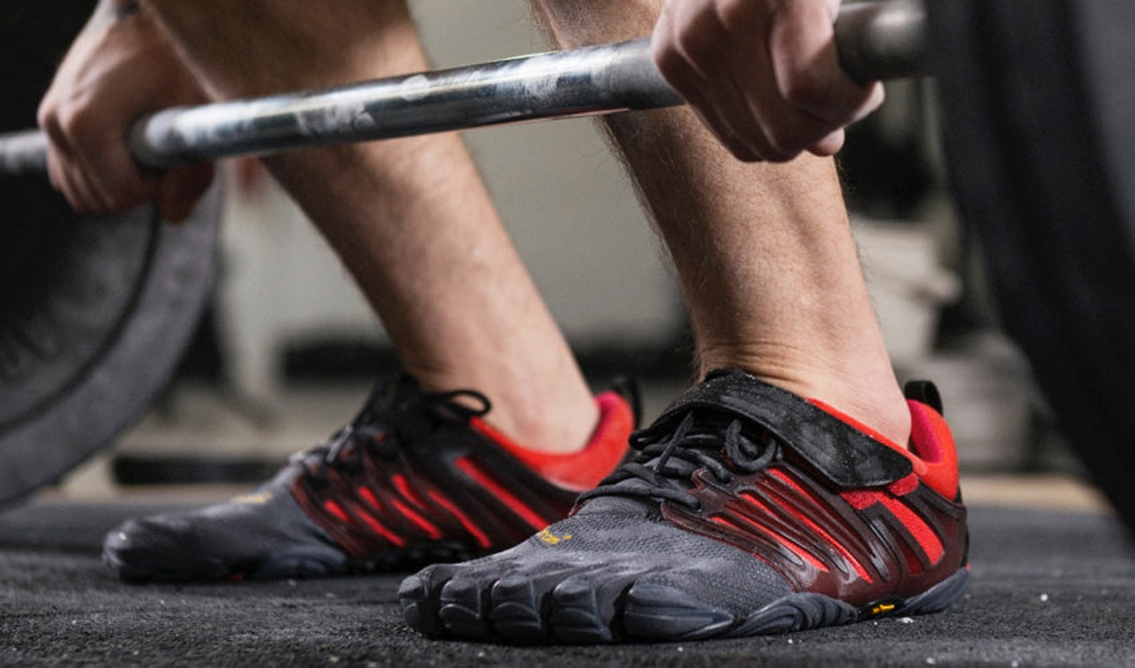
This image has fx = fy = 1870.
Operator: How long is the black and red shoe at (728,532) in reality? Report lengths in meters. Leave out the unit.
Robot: 0.261
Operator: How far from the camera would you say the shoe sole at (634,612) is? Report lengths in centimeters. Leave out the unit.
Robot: 79.5
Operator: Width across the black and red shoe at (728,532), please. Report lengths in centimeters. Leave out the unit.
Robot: 11.5
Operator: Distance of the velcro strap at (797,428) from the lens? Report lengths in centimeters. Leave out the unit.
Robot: 86.6
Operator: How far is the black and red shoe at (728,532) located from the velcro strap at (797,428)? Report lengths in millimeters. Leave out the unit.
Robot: 59
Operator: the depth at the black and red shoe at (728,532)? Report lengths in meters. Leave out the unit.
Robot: 0.851
